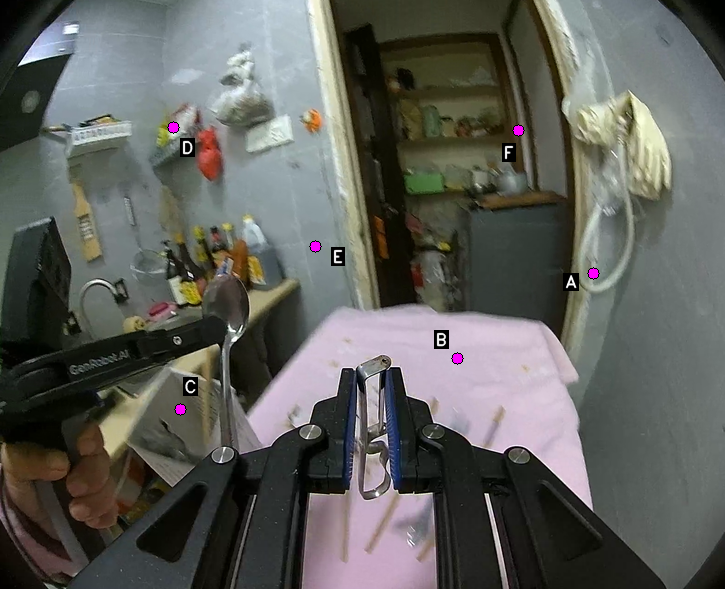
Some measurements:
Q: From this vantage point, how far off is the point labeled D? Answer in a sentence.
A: The depth is 753 millimeters.
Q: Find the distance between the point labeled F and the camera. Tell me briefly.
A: Close to 1457 millimeters.
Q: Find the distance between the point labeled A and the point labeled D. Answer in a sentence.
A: It's about 1523 millimeters.
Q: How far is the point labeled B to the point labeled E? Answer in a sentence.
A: The distance is about 608 millimeters.
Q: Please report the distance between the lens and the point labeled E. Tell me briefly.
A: About 907 millimeters.
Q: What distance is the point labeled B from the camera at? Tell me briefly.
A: Looks like 460 millimeters.
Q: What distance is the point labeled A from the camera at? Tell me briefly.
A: About 645 millimeters.
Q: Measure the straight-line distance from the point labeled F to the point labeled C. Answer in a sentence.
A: That's roughly 2130 millimeters.
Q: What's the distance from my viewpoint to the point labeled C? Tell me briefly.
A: Approximately 257 millimeters.
